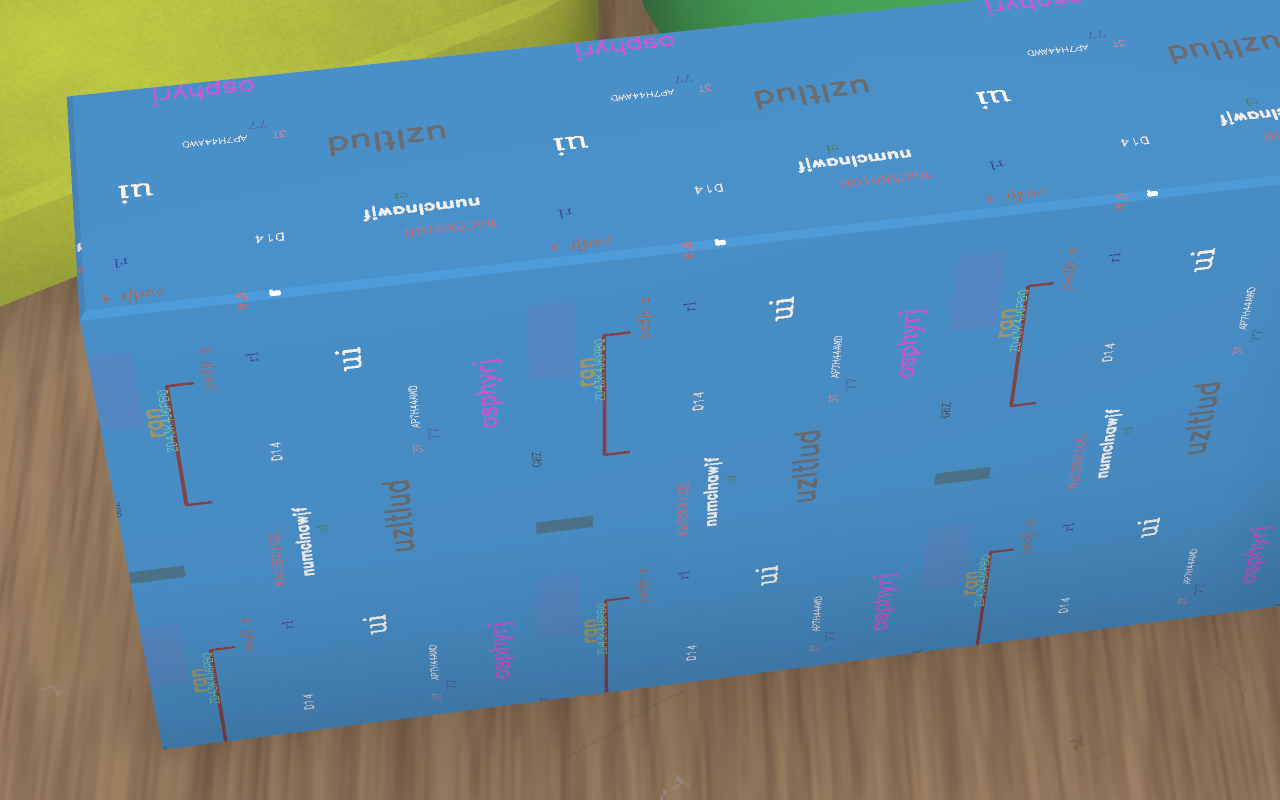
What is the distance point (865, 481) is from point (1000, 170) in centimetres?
5.3

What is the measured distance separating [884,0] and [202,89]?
140 mm

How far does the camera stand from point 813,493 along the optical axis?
0.42 meters

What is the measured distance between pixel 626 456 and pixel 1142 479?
7.4cm

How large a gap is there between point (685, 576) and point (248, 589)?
0.06 metres

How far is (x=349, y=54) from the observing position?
1.759 feet

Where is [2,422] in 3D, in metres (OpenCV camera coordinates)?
(-0.099, 0.003, 0.486)

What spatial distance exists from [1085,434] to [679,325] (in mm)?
64

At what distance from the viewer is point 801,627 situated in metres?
0.45

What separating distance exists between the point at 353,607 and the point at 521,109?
7.5 centimetres

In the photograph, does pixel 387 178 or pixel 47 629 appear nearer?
pixel 387 178

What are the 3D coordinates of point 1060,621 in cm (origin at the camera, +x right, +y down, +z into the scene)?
(6.1, 3.2, 45.6)

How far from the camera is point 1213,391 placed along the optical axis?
0.42 metres

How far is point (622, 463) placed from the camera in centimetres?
41.3

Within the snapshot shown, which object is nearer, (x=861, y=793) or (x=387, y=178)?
(x=387, y=178)

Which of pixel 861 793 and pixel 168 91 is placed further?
pixel 861 793

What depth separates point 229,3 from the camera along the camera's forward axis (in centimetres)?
54.5

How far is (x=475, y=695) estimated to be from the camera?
44.7cm

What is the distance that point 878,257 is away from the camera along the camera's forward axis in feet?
1.28

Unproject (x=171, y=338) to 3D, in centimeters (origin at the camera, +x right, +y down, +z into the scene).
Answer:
(-5.7, -0.7, 38.2)

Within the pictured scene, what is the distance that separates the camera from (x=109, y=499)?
0.48m
